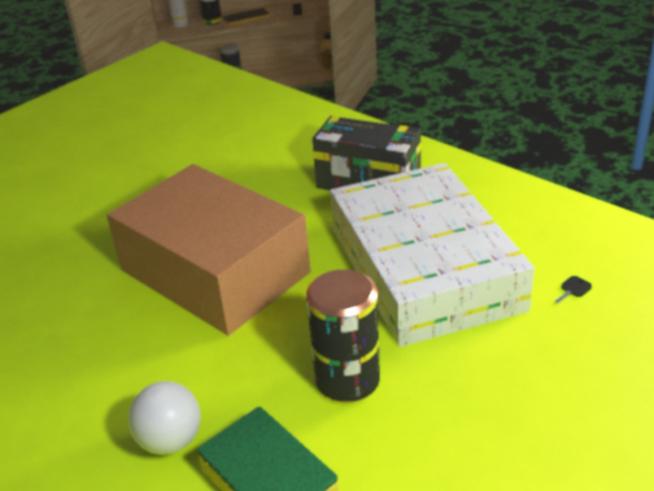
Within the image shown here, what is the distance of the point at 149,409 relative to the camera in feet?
2.472

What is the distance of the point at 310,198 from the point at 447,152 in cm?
21.4

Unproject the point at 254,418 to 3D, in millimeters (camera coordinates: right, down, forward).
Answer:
(-67, 161, 779)

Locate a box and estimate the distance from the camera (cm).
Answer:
(362, 151), 106.5 cm

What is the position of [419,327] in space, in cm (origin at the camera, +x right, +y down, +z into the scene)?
(9.7, 8.6, 87.7)

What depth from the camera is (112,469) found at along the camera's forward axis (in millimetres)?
781

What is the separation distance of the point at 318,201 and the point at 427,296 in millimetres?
298

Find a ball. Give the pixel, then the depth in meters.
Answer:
(164, 417), 0.751 meters

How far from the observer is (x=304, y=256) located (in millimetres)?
968

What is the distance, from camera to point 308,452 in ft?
2.444

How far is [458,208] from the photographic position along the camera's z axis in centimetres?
97.0

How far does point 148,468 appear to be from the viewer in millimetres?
780

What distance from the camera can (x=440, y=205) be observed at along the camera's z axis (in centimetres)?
97.6

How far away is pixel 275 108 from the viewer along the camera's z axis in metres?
1.323
